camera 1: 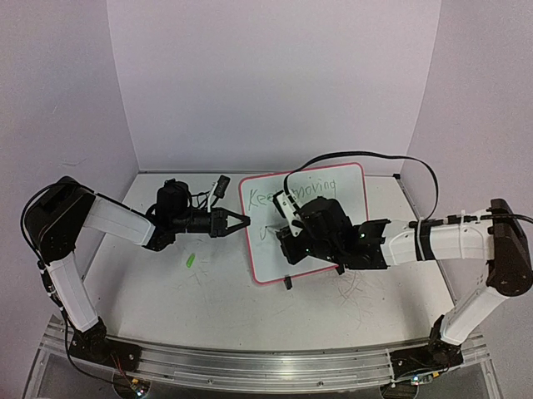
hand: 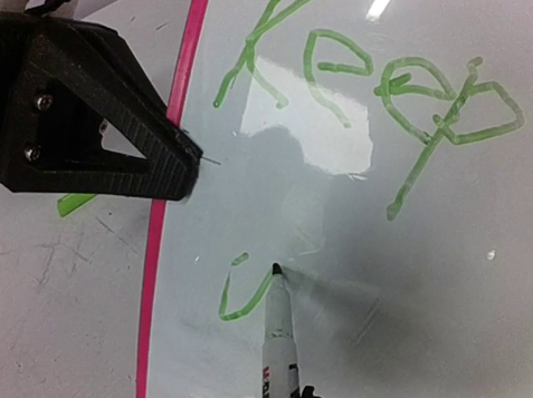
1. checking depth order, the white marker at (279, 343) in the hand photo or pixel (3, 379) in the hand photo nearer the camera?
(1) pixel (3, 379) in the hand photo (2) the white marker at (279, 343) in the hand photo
2
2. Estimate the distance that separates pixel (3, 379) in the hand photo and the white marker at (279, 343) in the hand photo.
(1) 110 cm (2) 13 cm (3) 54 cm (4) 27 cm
4
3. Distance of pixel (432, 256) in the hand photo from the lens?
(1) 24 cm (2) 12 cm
2
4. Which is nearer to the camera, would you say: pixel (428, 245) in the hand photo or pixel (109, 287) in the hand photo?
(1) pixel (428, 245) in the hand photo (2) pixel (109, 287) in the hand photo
1
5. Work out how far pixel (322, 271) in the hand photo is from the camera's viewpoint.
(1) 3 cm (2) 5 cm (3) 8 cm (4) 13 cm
4
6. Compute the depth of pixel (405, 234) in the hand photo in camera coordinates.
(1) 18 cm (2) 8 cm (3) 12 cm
3
